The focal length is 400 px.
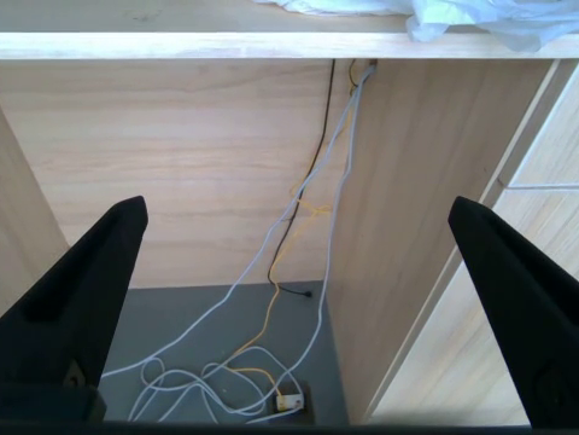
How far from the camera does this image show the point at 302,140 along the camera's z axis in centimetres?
83.1

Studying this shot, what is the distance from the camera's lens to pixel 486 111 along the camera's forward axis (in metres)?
0.389

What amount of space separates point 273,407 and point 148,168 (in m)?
0.610

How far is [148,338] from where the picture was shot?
1.029 m

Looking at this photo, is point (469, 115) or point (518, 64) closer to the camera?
point (518, 64)

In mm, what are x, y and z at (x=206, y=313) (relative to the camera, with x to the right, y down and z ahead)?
(-223, 260, 1076)

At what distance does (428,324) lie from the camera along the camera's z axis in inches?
20.38

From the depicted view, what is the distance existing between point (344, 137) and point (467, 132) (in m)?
0.410

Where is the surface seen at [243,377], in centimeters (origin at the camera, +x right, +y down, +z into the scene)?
(-11.3, 39.1, 97.1)

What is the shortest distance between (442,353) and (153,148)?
64.1 centimetres

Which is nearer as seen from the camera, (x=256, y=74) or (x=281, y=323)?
(x=256, y=74)

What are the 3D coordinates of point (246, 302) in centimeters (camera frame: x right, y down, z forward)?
(-11.7, 23.5, 109.8)

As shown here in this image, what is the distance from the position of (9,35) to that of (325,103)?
0.600 metres

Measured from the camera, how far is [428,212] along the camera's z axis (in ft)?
1.670

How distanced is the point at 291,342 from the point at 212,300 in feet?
0.808

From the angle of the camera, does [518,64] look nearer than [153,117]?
Yes

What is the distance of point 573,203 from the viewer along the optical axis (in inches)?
14.60

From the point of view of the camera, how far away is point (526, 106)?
0.329 meters

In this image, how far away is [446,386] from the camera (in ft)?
2.172

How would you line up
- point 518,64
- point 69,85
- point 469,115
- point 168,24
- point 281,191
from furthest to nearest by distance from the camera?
point 281,191
point 69,85
point 469,115
point 518,64
point 168,24

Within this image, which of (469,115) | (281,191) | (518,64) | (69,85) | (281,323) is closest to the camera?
(518,64)

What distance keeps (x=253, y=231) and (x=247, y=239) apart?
35 mm

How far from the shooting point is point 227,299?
3.621 feet
